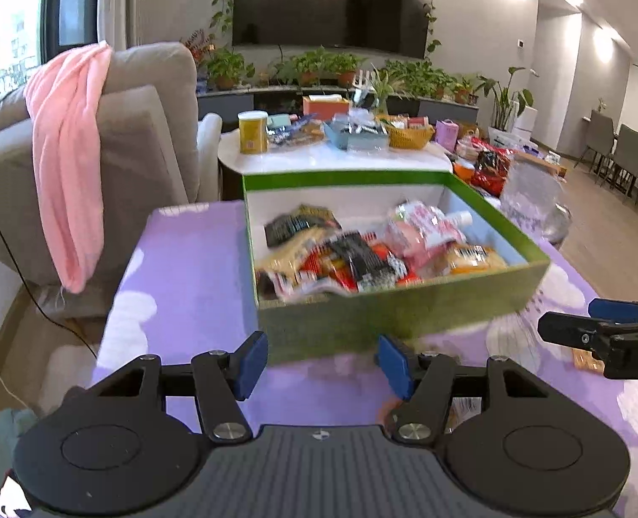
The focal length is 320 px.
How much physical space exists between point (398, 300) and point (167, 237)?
11.19 inches

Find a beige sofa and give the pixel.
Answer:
[144, 143]

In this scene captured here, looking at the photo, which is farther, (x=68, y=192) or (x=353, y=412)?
(x=68, y=192)

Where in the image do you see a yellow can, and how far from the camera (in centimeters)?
(253, 132), 84.3 centimeters

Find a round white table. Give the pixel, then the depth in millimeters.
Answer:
[334,156], 885 millimeters

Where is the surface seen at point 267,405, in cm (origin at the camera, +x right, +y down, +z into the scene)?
(-3.6, 10.3, 20.4)

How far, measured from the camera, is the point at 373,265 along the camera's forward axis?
0.27m

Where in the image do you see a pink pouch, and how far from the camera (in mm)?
(422, 232), 304 mm

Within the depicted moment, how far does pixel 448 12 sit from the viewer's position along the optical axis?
1993 millimetres

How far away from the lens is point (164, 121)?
1.350ft

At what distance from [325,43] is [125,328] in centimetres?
252.9

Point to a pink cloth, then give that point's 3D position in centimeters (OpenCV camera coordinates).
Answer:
(68, 160), at (-32.4, -13.0, 29.9)

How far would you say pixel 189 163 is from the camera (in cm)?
57.8

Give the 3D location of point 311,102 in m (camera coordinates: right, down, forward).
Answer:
(-0.029, -0.605, 1.117)

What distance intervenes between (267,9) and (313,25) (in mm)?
379

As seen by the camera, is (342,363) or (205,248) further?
(205,248)

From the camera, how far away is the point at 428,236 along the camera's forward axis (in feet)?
0.98

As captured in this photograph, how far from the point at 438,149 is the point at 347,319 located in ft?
3.38

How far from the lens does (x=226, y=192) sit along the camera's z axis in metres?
0.87

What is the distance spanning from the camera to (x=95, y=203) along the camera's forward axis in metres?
0.37

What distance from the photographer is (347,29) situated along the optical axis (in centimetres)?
200.7

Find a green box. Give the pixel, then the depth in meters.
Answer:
(406, 316), 0.231 meters

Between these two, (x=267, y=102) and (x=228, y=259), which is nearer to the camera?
(x=228, y=259)
